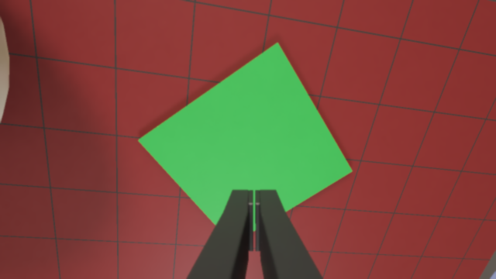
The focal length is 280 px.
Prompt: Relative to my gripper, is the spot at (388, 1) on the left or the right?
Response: right

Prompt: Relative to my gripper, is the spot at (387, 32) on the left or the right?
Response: right

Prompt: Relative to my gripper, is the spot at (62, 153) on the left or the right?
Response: left

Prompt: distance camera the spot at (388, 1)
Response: 155 mm

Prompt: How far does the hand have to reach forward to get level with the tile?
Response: 50 mm

